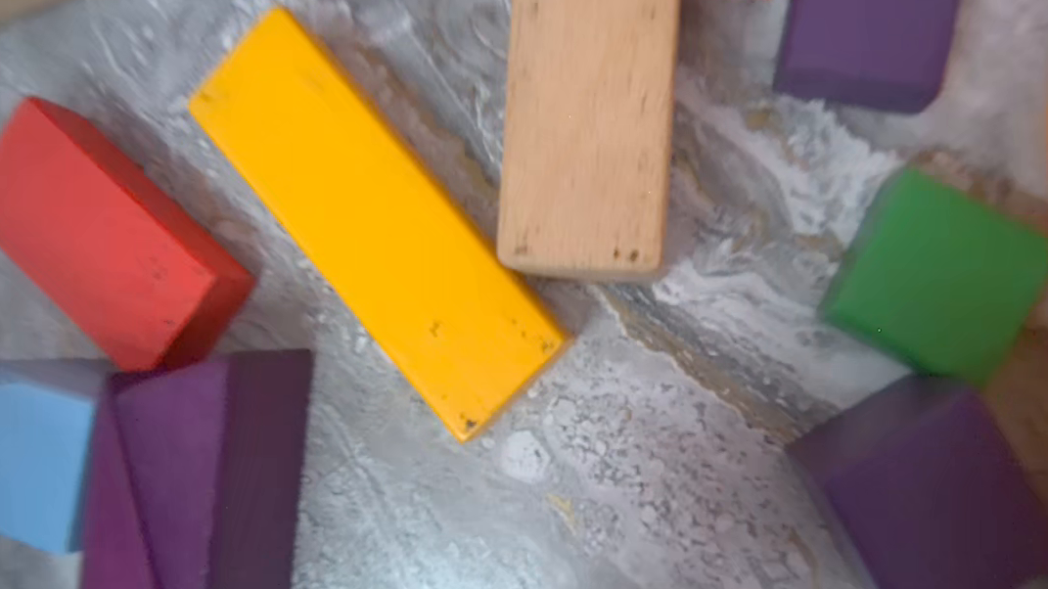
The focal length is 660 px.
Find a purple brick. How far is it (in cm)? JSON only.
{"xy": [930, 504], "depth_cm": 10.7}
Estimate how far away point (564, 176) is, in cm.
11.4
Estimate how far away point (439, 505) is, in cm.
14.8
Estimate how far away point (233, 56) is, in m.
0.14
